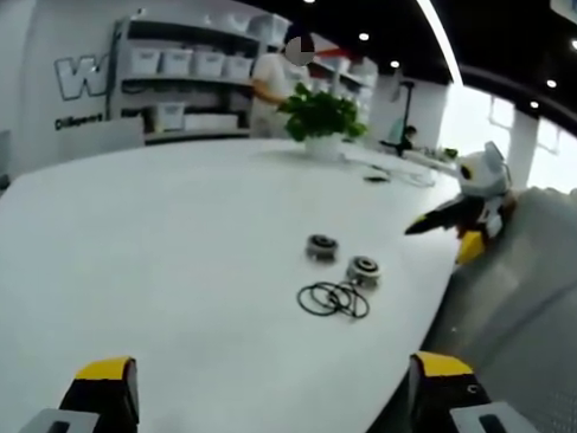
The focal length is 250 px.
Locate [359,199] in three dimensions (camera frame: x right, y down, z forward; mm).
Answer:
(170, -43, 585)

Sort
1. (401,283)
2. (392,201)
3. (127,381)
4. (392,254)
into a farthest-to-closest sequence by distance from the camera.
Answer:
(392,201) > (392,254) > (401,283) > (127,381)

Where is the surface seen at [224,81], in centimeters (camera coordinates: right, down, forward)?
(-58.4, -132.6, 212.6)

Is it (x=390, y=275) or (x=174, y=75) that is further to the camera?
(x=174, y=75)

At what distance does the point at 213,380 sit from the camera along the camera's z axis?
0.143m

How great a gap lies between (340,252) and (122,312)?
27.4cm

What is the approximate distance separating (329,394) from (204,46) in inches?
122.57

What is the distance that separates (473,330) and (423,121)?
5391 millimetres

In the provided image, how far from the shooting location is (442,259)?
0.364 m

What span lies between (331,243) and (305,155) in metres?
0.804

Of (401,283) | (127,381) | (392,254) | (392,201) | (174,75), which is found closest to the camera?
(127,381)

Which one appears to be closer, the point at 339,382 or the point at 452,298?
the point at 339,382

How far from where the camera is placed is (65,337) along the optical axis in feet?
0.432

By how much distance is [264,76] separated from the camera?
154.3 cm

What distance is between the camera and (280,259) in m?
0.301

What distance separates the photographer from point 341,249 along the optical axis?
1.140 feet

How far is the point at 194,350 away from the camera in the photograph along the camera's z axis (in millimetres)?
163

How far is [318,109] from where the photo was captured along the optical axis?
876mm

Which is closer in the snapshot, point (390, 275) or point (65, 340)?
point (65, 340)

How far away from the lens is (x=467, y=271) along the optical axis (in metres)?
0.320

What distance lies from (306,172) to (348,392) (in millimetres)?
670

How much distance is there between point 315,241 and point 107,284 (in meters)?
0.251

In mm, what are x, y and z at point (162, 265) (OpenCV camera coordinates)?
(-140, 53, 253)
